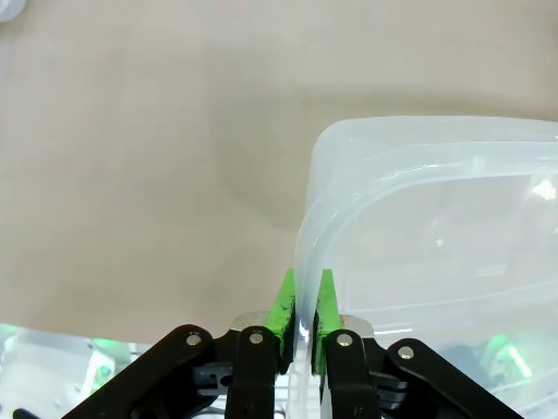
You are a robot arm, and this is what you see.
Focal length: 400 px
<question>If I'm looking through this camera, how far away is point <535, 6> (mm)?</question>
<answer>Estimated at 280 mm.</answer>
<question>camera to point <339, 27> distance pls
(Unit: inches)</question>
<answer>The camera is 10.9 in from point <339, 27>.</answer>
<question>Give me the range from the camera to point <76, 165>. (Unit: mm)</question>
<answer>Point <76, 165> sits about 292 mm away.</answer>
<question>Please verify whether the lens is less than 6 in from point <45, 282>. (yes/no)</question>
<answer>No.</answer>
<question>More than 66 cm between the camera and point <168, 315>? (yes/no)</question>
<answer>No.</answer>
